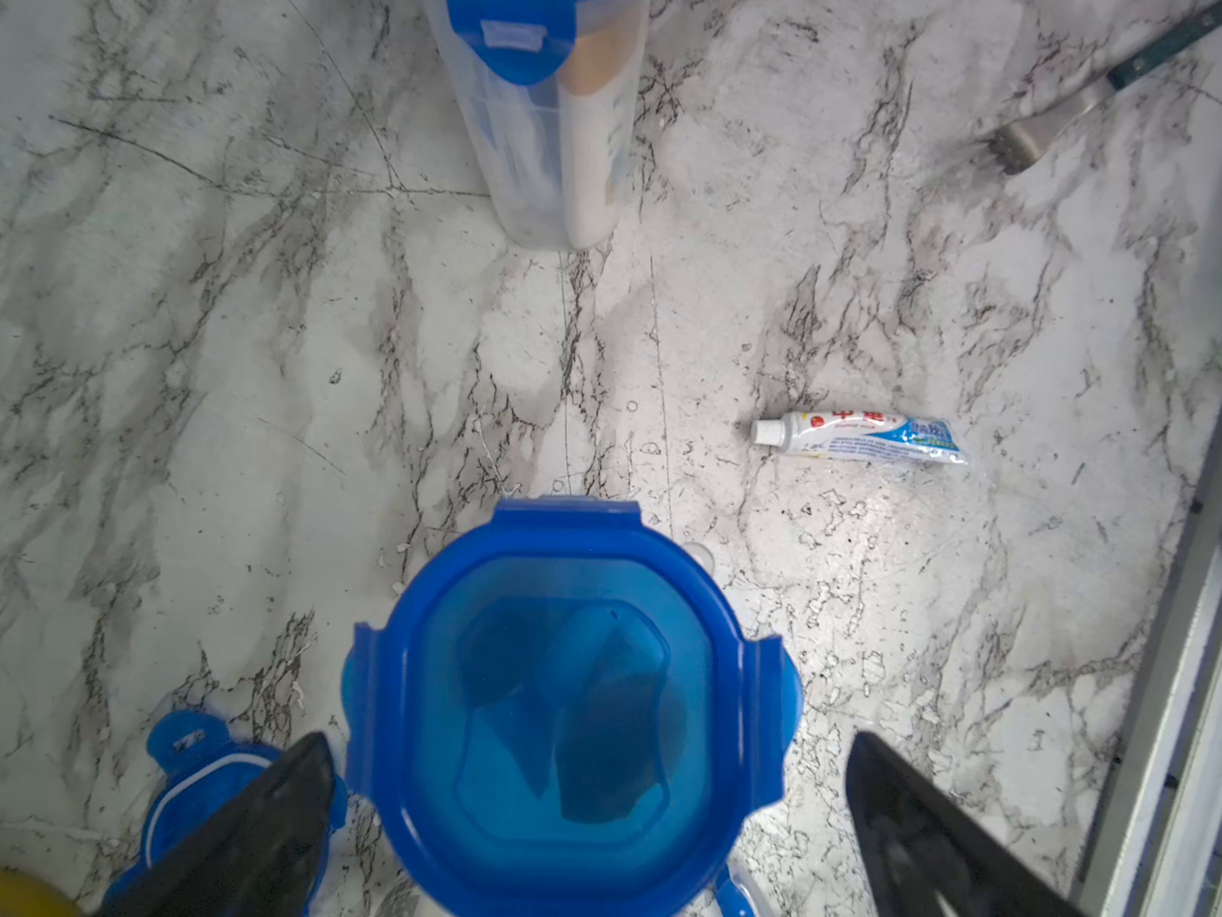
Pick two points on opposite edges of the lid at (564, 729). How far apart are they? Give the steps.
Real size ≈ 8.1 cm
Endpoints: (410, 584), (716, 872)
Apparent size = √((716 − 410)² + (872 − 584)²) = 420 px
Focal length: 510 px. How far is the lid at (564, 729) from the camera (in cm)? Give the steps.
Distance from the camera = focal length × real size ÷ apparent size = 510 × 8.1 ÷ 420 = 9.8 cm
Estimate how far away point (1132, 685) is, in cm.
24.5
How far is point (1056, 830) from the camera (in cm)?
24.0
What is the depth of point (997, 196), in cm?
26.5
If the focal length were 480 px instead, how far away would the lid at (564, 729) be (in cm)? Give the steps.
Distance from the camera = focal length × real size ÷ apparent size = 480 × 8.1 ÷ 420 = 9.3 cm
